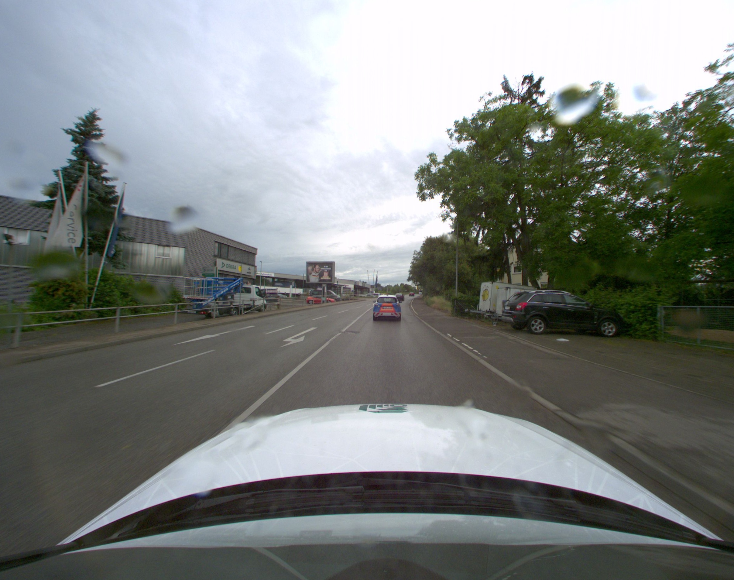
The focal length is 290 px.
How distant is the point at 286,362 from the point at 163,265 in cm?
2263

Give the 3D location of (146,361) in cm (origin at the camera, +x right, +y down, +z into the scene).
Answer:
(-486, 157, 674)

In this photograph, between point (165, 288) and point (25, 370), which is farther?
point (165, 288)

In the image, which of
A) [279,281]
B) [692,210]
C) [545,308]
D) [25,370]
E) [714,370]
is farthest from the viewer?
[279,281]

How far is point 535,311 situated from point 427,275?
32850 millimetres

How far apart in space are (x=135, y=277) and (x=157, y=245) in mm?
2771

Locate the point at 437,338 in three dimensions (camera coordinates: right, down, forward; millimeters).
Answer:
(2415, 1659, 9998)

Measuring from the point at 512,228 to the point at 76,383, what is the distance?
74.4ft

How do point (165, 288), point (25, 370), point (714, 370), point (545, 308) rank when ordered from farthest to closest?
point (165, 288) > point (545, 308) > point (25, 370) > point (714, 370)

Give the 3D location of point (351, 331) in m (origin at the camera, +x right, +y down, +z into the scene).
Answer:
(-0.62, 1.71, 12.39)

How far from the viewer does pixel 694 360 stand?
648 centimetres

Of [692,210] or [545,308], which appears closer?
[545,308]

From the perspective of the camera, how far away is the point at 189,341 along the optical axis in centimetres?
950

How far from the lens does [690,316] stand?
1725cm

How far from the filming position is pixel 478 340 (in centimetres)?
941

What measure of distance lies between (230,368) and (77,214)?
15.2m

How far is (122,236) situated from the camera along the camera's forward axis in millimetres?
19460

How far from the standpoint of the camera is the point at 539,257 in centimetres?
1930

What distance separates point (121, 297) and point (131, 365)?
1628 centimetres

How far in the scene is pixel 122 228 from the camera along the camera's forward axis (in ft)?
62.2

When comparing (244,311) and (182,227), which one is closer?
(244,311)

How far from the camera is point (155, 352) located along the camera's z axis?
7.83 m

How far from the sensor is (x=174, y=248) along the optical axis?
24.4 meters
